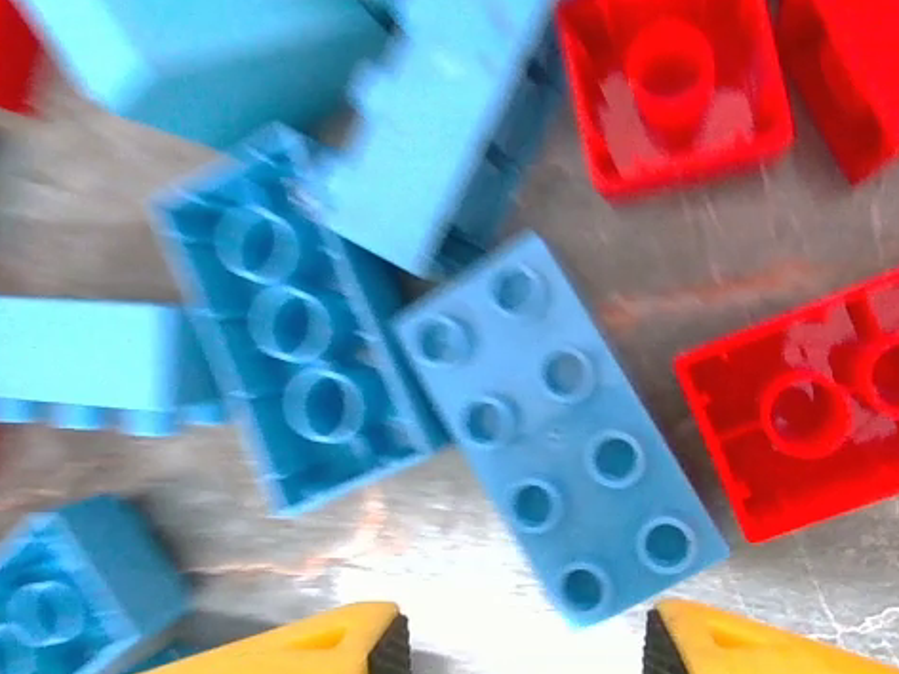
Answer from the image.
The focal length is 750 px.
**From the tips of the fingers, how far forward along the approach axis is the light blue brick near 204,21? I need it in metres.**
The light blue brick near 204,21 is 0.061 metres ahead.

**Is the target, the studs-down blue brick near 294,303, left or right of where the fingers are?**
Hmm, left.

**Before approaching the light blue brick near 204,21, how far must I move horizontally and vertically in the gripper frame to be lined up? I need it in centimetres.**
It's 5.2 centimetres to the left and 6.9 centimetres up in the gripper's frame.

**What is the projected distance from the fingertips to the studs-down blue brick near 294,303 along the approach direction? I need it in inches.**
2.3 inches in the pointing direction.

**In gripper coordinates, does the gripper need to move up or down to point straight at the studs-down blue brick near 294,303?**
Move up.

